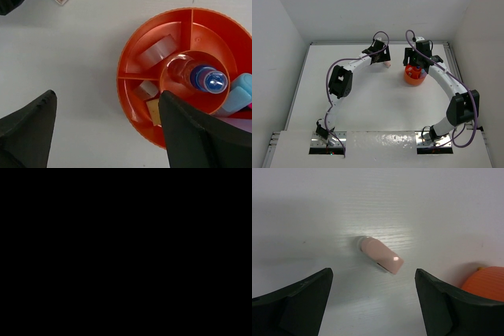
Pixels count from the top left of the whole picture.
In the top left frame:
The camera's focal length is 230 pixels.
Ignoring left-right and up-down, how far ahead of the fingers along the gripper's axis is the light blue tube at pixel x=243, y=90?
2.5 centimeters
After a 12 centimeters push forward along its pointing axis, is the end effector still shy of the tan eraser at pixel x=154, y=110? Reply YES or NO.
NO
Quick sanity check: is the blue-capped bottle at pixel x=208, y=79 closer than 5 centimeters to the end effector tips? Reply YES or NO.
NO
how far sideways is the light blue tube at pixel x=243, y=90 from the tool tip
11.3 centimeters right
How far should you strafe to line up with the orange tub at pixel x=127, y=57?
2.2 centimeters right
Am I to the right of the tan eraser at pixel x=154, y=110, meaning I should slide left? Reply YES or NO.
NO
